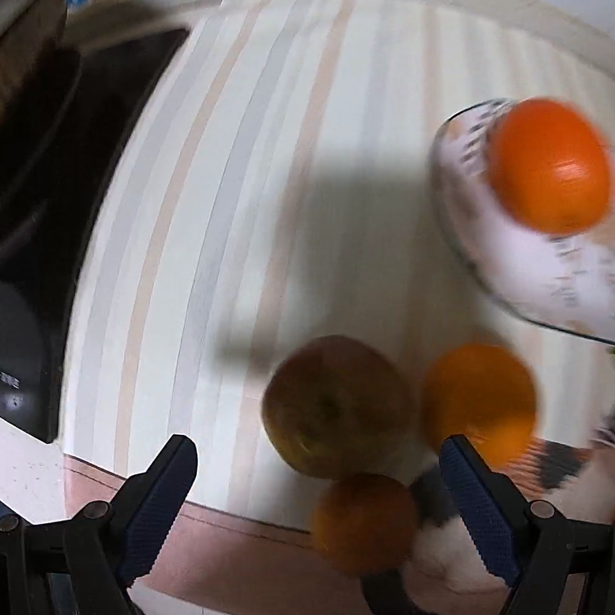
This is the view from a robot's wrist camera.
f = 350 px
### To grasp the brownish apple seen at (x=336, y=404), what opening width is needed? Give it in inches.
around 2.5 inches

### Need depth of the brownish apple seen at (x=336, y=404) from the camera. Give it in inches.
around 5.2 inches

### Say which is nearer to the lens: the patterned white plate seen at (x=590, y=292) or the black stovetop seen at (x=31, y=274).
the patterned white plate

